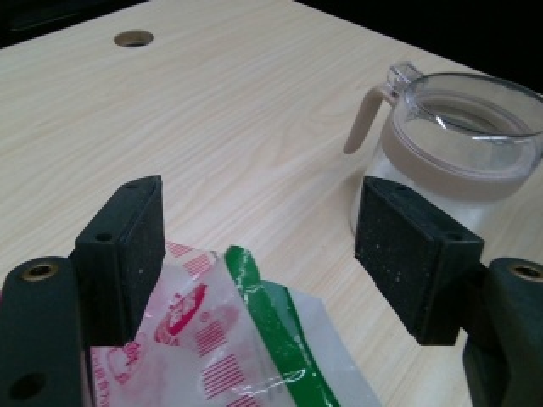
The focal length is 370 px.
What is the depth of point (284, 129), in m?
0.350
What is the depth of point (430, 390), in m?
0.203
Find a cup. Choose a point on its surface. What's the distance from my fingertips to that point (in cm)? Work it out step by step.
Where the fingertips would meet: pixel (268, 228), depth ~ 11.4 cm
Cup: pixel (455, 150), depth ~ 18.5 cm
Forward = object depth - fingertip depth = 18.5 - 11.4 = 7.1 cm
Right of the fingertips ~ 10.1 cm
Down from the fingertips ~ -3.5 cm
Total distance = sqrt(forward**2 + right**2 + down**2) = sqrt(7.1**2 + 10.1**2 + (-3.5)**2) = 12.8 cm
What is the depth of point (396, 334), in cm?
22.2
